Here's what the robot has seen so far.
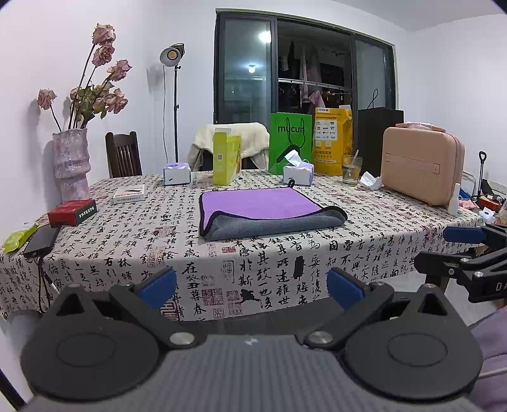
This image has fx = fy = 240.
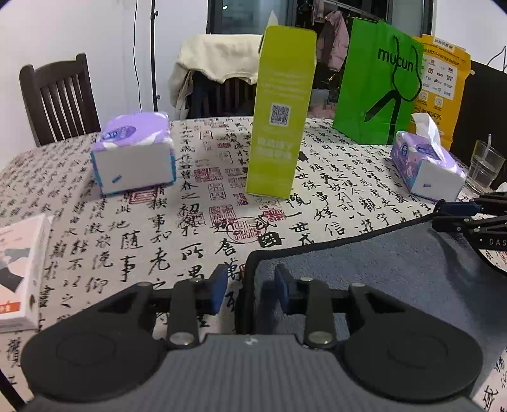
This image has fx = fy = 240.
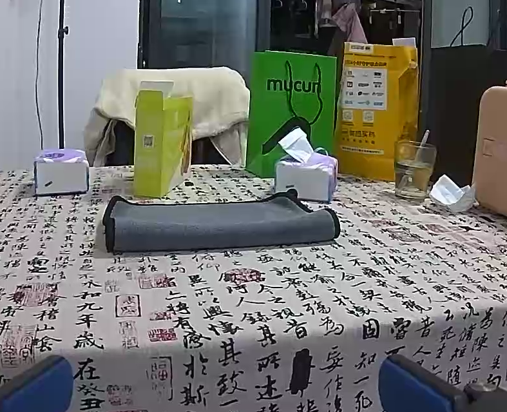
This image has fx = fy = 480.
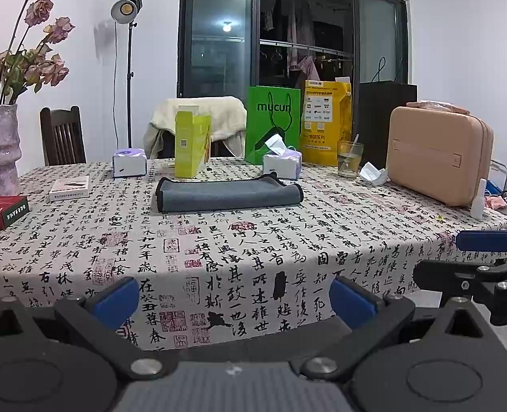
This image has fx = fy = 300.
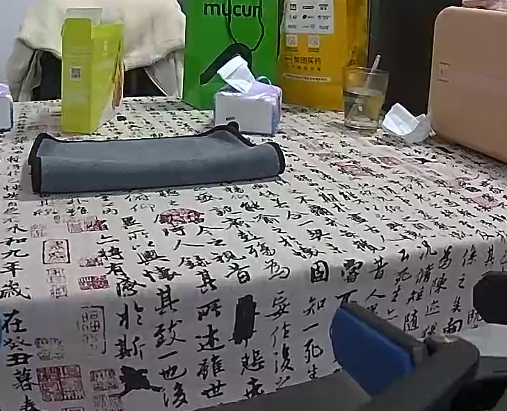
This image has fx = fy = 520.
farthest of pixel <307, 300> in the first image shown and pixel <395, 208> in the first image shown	pixel <395, 208> in the first image shown
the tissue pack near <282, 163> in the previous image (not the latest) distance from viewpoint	81.7 centimetres
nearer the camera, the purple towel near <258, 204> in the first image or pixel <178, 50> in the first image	the purple towel near <258, 204> in the first image
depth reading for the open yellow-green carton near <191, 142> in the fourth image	76.9 centimetres
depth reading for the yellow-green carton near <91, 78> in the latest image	74.4 centimetres
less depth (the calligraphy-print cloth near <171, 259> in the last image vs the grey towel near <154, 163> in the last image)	the calligraphy-print cloth
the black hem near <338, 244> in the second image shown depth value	20.4 centimetres
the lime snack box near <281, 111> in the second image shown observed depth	20.6 centimetres
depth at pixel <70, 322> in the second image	5.3 centimetres
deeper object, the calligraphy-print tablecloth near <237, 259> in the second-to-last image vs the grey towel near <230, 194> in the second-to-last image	the grey towel
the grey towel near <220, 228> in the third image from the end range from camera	57.5 centimetres
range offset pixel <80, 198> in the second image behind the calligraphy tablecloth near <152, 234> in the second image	3.5 centimetres
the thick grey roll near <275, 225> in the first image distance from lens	43.4 centimetres
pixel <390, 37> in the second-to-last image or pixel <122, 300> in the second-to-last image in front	pixel <122, 300> in the second-to-last image
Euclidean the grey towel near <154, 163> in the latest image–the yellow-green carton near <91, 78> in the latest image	26.5 centimetres
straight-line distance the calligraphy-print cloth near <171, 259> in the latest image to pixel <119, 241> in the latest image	5.4 centimetres
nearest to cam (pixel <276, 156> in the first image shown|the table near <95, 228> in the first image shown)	the table near <95, 228> in the first image shown
